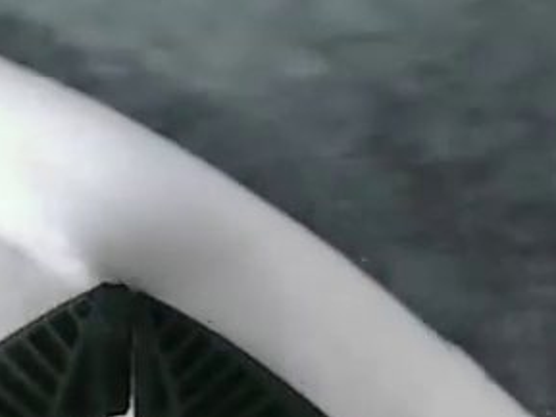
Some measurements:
Find the depth of the point at (506, 145). Measure in m. No need to be exact. Digits only. 0.11
Checking: how far is the point at (216, 339) from my camera right now? Measure in m. No need to be exact. Digits only. 0.11
Could you estimate how far the point at (270, 158) is from the camera? Measure in m. No need to be exact. Digits only. 0.11
How much distance separates the camera from the point at (106, 394)? Measure in m. No need to be exact. Digits only. 0.11
What's the distance to the point at (0, 85) from the camera position? Measure in m. No need to be exact. Digits only. 0.10
What is the true 3D distance from the point at (241, 137) to the point at (106, 394)? Measure in m. No need to be exact. Digits only. 0.04
how far the point at (216, 339) from the point at (506, 145)
Measure in m. No need to be exact. Digits only. 0.04
